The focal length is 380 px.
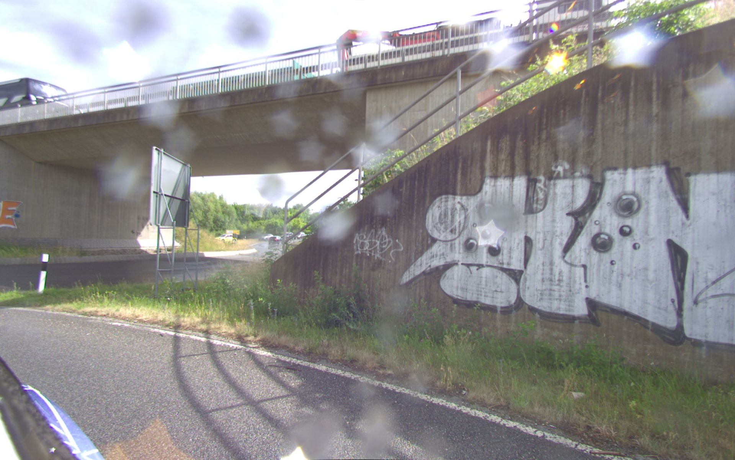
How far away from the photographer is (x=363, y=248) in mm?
6943

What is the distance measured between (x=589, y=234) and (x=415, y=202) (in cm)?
259

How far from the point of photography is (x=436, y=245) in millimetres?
6092

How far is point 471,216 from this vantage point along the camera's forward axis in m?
5.80

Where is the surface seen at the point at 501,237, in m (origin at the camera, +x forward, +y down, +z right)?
(5.49, 0.12, 2.00)

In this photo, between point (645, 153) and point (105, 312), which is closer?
point (645, 153)

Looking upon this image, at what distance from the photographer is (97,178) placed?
24.8 metres

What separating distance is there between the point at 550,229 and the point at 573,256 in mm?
445

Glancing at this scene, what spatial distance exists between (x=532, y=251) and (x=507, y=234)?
1.38 feet

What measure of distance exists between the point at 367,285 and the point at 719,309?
455 centimetres

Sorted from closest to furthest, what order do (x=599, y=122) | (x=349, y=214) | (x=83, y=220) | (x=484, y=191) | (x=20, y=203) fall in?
(x=599, y=122) < (x=484, y=191) < (x=349, y=214) < (x=20, y=203) < (x=83, y=220)

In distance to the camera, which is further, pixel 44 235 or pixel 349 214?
pixel 44 235

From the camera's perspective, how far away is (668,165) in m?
4.30

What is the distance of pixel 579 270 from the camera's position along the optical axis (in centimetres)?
482

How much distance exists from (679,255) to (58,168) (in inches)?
1126

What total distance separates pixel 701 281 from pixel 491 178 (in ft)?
8.62

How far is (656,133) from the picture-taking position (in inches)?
173

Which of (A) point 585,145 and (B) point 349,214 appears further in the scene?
(B) point 349,214

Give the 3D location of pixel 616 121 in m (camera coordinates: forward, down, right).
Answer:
(4.65, -1.27, 3.10)

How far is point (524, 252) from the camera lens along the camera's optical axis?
5.25 metres

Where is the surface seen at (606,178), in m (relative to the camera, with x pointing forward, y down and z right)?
(4.78, -0.61, 3.06)

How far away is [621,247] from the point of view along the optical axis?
452 centimetres

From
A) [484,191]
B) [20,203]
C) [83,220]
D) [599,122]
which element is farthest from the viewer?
[83,220]
